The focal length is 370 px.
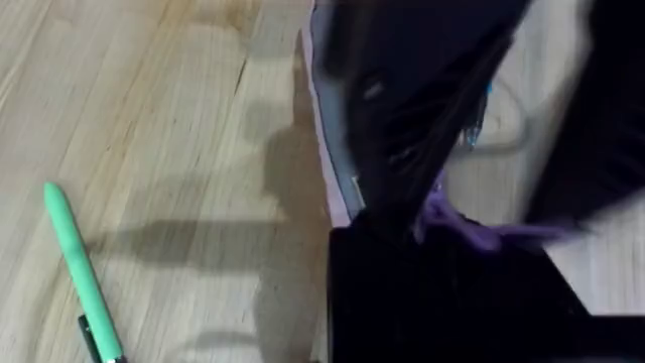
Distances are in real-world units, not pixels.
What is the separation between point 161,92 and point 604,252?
0.362 m

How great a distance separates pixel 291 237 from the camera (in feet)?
0.824

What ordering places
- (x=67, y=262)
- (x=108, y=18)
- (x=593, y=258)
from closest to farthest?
(x=67, y=262) < (x=108, y=18) < (x=593, y=258)

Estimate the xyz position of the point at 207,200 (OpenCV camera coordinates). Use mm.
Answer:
(-76, 10, 247)

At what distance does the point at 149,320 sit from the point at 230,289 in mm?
50

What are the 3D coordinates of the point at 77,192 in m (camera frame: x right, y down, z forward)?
(-0.154, 0.004, 0.233)

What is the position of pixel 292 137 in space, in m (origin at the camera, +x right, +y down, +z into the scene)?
(-0.020, -0.035, 0.267)

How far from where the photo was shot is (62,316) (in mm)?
216

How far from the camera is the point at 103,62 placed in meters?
0.254

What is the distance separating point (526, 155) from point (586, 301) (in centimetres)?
12.1

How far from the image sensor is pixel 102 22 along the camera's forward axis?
0.260 metres

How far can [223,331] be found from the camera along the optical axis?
230mm

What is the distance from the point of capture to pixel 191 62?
0.266 meters

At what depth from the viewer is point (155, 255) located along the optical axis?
0.764 feet

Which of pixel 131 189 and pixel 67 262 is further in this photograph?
pixel 131 189

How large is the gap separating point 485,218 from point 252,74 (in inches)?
8.18

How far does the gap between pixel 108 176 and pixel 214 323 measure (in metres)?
0.116

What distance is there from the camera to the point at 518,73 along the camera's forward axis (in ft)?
1.050

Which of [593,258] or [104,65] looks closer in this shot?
[104,65]

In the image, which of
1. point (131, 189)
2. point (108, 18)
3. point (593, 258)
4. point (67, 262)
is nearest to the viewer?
point (67, 262)

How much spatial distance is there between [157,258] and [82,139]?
93 mm

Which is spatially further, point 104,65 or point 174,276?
point 104,65

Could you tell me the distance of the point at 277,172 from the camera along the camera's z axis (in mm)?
260
